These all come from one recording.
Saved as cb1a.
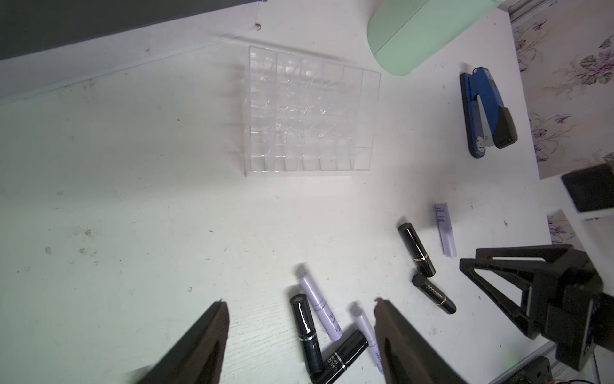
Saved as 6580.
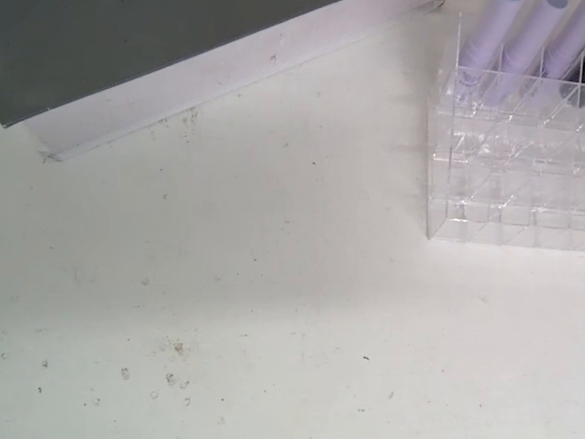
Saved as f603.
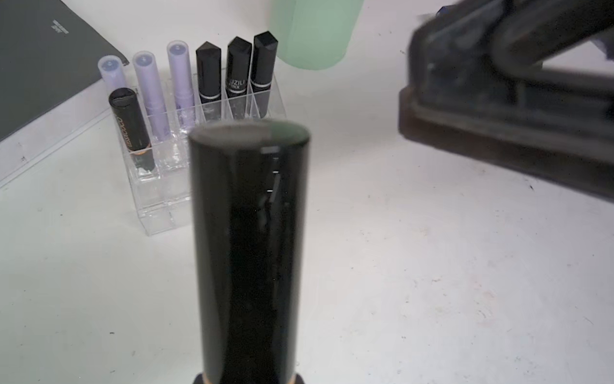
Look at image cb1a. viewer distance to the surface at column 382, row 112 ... 0.334 meters
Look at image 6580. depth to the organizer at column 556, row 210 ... 0.297 meters
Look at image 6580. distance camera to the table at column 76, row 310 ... 0.284 meters
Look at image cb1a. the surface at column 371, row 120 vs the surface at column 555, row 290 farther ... the surface at column 371, row 120
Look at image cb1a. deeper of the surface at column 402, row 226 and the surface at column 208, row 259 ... the surface at column 402, row 226
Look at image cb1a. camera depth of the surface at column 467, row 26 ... 0.272 meters
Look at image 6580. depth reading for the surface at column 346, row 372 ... 0.272 meters
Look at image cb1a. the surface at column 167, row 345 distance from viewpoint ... 0.200 meters
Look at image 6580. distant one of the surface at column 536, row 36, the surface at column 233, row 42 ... the surface at column 233, row 42
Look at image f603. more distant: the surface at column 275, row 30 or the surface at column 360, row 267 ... the surface at column 275, row 30
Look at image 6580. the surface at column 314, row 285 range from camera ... 0.287 meters
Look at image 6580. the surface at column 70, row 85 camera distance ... 0.276 meters
